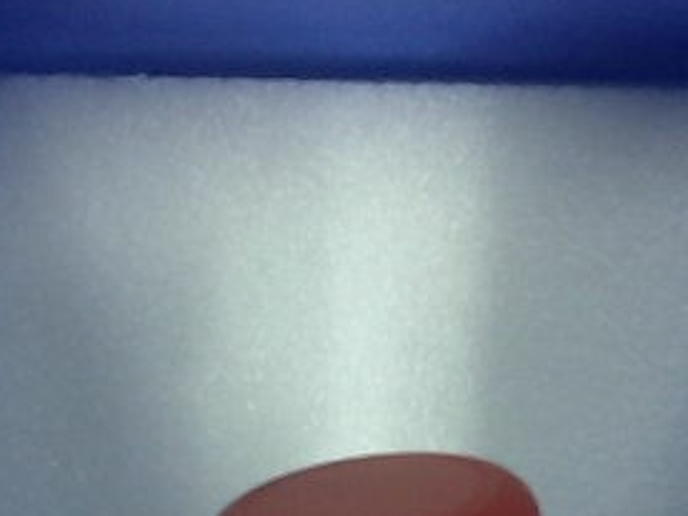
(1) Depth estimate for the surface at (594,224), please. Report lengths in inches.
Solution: approx. 7.3 inches
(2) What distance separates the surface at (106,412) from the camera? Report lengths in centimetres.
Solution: approx. 18.1 centimetres
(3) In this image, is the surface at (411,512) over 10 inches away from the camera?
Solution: no
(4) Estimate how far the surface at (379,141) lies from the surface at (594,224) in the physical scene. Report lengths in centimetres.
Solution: approx. 3.7 centimetres
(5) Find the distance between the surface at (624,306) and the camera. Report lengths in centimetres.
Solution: approx. 18.9 centimetres
